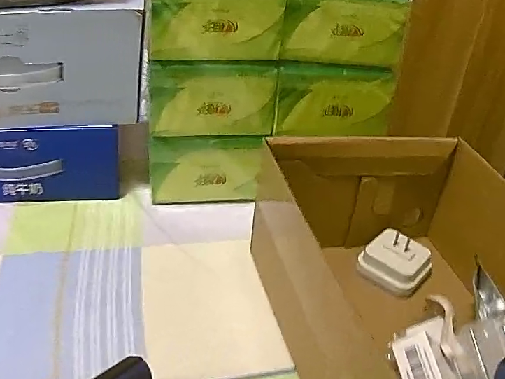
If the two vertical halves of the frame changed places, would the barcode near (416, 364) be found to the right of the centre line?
no

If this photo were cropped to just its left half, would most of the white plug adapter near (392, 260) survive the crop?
no

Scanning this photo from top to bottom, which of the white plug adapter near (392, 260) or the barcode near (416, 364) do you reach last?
the barcode

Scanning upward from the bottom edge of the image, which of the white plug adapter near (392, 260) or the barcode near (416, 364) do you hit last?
the white plug adapter

